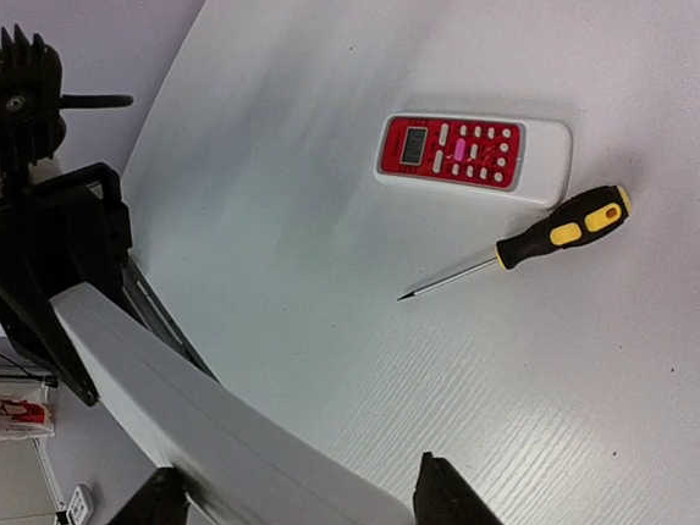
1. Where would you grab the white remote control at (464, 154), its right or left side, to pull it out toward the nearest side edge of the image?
right
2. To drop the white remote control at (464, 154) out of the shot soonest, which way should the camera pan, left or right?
left
